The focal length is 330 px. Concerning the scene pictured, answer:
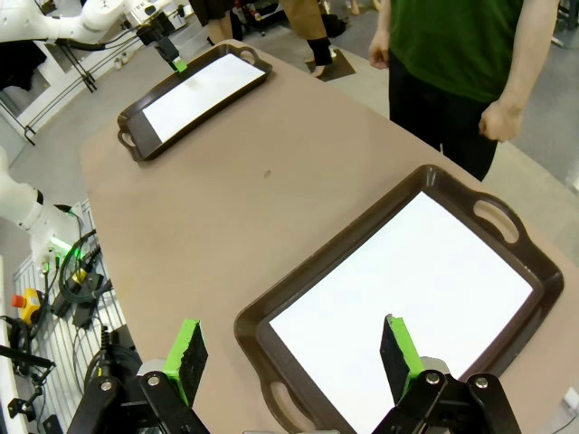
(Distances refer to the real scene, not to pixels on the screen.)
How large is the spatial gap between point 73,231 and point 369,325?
0.85 m

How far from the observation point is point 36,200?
68.8 centimetres

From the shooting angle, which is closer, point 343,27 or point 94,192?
point 94,192

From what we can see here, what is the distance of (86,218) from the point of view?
34.04 inches

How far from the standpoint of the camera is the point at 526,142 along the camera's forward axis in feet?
4.62

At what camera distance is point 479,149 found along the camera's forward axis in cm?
73.4

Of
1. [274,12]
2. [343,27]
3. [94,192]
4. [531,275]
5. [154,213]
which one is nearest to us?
[531,275]

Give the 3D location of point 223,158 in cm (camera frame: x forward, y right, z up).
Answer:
(63.1, -13.4, 13.5)

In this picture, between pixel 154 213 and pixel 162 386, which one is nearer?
pixel 162 386

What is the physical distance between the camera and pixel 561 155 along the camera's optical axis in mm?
1313

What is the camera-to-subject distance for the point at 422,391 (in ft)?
0.27

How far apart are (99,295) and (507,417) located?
2.776 ft

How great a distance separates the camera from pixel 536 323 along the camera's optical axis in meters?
0.32

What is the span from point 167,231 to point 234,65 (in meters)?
0.51

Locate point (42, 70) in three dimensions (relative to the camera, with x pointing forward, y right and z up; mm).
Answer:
(3039, -3251, 2059)

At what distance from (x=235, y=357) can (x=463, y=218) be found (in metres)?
0.38

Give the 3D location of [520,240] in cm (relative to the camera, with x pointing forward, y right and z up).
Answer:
(37.3, 31.8, -1.8)

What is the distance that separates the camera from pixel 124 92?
119.46 inches

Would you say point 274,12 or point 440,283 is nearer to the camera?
point 440,283

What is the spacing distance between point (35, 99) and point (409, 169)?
4852 mm

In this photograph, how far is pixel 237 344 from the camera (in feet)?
1.43

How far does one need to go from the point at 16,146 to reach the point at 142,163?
4.51m

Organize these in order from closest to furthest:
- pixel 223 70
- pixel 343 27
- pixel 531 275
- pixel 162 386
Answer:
pixel 162 386 → pixel 531 275 → pixel 223 70 → pixel 343 27
